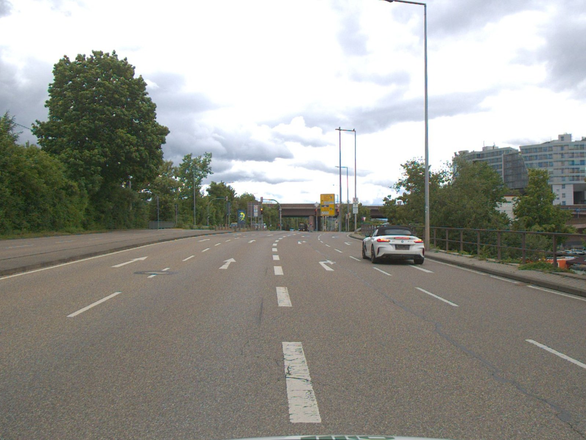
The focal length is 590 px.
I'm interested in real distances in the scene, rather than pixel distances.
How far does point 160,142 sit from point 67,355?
169 ft

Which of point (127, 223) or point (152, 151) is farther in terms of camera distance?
point (127, 223)

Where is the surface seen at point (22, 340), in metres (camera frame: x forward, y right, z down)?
(7.44, -3.33, 1.41)

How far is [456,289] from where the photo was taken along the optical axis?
1356 cm

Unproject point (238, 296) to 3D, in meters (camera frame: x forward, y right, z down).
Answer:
(11.79, -1.07, 1.45)

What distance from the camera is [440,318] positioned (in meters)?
9.33

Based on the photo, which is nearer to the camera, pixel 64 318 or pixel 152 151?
pixel 64 318

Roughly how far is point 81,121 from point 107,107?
795cm

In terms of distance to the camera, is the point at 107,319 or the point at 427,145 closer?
the point at 107,319

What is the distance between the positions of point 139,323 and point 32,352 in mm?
2043

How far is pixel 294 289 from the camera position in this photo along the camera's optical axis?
42.2 ft

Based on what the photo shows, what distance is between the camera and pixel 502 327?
864 centimetres

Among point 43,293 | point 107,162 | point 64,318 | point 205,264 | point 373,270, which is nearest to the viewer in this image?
point 64,318

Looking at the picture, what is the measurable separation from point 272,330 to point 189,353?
170 cm

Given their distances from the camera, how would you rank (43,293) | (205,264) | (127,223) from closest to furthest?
(43,293), (205,264), (127,223)

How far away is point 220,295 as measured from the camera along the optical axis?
11857 millimetres

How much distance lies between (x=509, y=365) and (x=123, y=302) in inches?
274

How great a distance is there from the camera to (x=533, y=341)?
7.53 meters

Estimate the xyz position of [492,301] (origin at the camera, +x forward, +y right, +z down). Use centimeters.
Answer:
(1144, 390, 152)

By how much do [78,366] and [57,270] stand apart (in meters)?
11.6

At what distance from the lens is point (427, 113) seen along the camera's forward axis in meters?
27.4

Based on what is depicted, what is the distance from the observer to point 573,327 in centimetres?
862

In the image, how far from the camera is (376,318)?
9353mm
